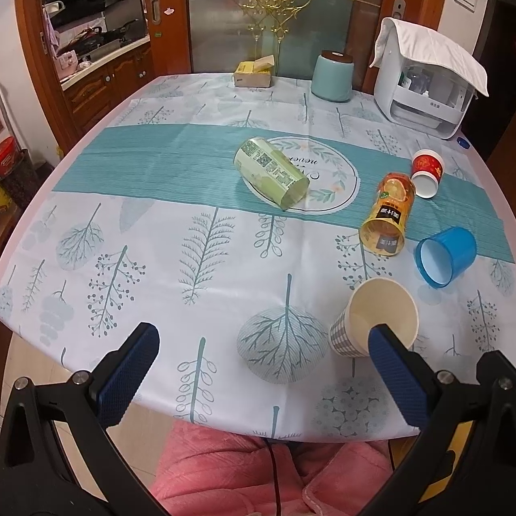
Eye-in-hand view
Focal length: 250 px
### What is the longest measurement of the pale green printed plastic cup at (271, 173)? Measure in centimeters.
I'd guess 12.2 cm.

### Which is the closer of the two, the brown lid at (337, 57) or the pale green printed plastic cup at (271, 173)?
It looks like the pale green printed plastic cup is nearer.

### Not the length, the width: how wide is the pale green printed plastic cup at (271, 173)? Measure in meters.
Around 0.066 m across.

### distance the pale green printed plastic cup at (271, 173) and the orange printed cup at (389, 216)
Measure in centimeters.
approx 17.0 cm

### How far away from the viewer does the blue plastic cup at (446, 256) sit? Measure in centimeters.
Maybe 27.9 cm.

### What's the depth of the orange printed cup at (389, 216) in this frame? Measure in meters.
Estimated at 0.296 m.

